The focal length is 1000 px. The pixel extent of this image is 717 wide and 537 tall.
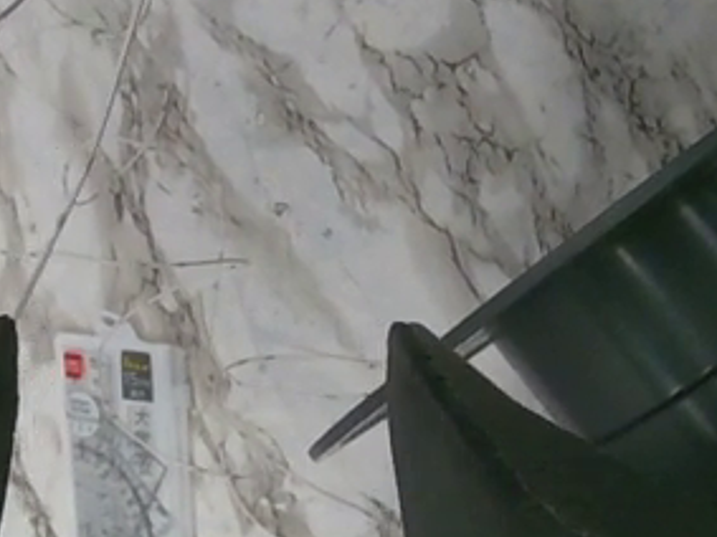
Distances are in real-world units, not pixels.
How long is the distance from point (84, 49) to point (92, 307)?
132 mm

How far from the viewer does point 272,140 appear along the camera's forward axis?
442mm

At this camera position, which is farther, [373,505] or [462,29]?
[373,505]

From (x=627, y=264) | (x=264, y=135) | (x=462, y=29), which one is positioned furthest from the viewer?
(x=264, y=135)

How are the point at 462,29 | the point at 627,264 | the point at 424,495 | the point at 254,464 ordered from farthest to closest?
the point at 254,464, the point at 462,29, the point at 627,264, the point at 424,495

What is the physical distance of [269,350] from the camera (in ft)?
1.51

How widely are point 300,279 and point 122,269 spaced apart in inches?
4.00

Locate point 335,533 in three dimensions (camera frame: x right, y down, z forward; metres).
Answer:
(-0.011, 0.120, 0.458)

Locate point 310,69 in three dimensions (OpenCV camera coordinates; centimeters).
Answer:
(-2.1, -8.6, 42.9)

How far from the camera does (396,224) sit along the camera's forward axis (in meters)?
0.42

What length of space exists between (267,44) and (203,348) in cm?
14.7

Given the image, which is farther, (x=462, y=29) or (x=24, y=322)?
(x=24, y=322)

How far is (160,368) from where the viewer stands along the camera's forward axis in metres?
0.48

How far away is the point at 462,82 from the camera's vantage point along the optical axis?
1.315ft

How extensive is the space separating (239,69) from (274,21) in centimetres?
2.8

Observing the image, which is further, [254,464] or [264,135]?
[254,464]

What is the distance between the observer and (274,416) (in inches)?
18.25

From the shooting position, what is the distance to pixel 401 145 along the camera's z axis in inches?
16.37

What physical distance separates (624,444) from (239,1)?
0.895 feet

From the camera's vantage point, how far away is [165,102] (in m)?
0.46

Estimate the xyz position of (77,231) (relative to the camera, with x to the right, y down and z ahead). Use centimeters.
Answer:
(-14.5, -1.9, 50.0)

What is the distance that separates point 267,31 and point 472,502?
365 millimetres

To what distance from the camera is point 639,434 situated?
0.823 feet
